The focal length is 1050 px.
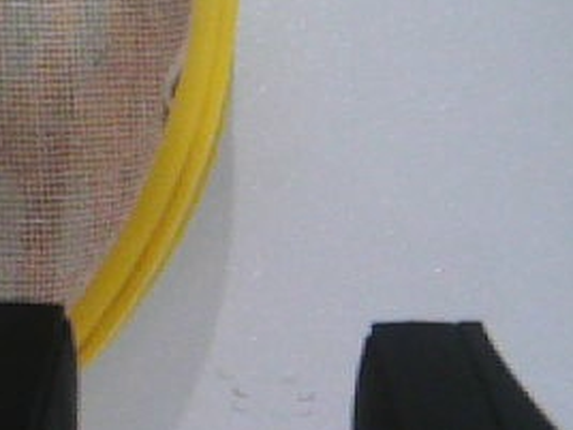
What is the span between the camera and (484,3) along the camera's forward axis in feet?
0.820

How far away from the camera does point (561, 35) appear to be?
25.1cm

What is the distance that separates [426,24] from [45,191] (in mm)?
99

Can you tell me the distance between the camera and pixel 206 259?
0.786 ft

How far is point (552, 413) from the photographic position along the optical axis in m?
0.244

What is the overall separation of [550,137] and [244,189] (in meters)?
0.072

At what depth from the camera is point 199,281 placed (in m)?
0.239

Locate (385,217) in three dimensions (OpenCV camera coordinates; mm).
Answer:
(23, 0, 244)

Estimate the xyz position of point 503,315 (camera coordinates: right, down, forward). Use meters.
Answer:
(0.049, 0.023, 0.245)

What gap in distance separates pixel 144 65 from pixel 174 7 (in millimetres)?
13

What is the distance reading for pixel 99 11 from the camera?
21.0 centimetres

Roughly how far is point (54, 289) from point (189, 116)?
53 mm

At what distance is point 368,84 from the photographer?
246 mm

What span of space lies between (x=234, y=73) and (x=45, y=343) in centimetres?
14.5

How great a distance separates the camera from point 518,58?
0.818 ft

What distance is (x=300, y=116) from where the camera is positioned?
9.62 inches

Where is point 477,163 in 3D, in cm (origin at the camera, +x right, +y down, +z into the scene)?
(4.4, -1.2, 24.7)
